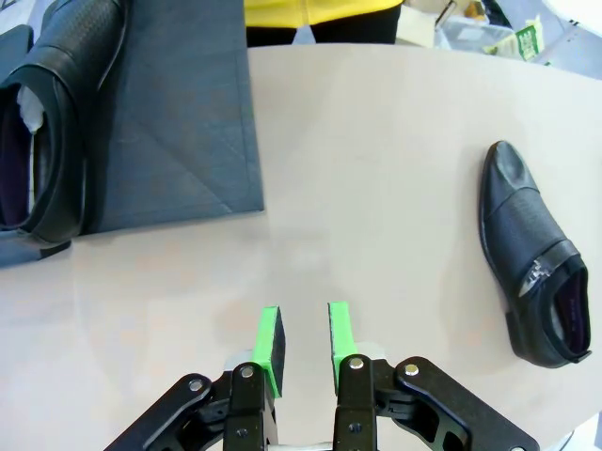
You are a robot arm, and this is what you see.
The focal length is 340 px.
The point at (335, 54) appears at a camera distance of 372 millimeters.
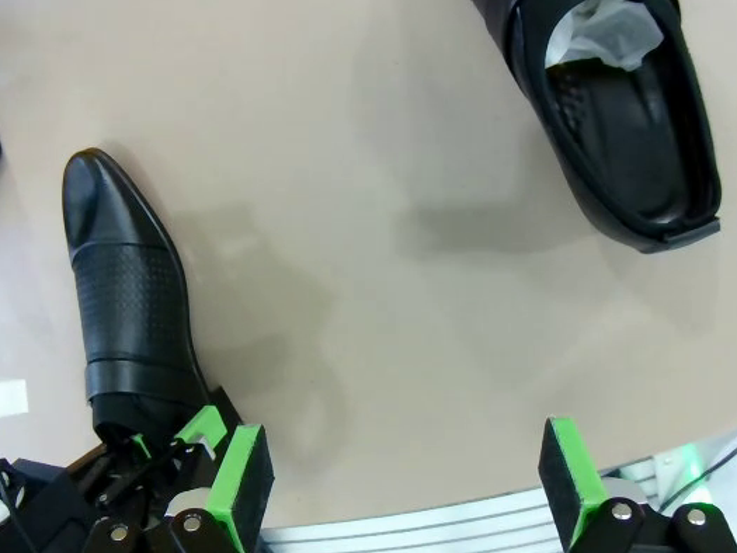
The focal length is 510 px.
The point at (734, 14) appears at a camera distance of 206 millimeters.
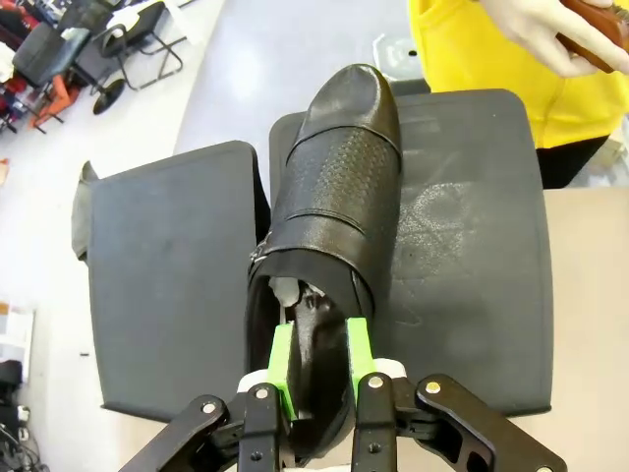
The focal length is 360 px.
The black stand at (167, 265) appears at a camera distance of 304 millimeters.
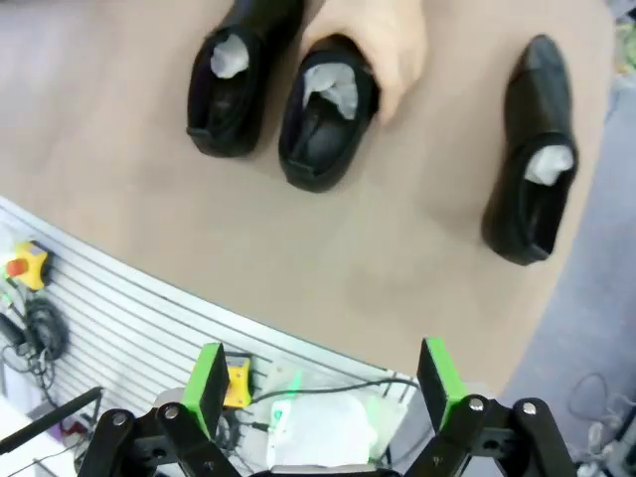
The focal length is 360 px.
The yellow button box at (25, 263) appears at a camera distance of 558 millimeters.
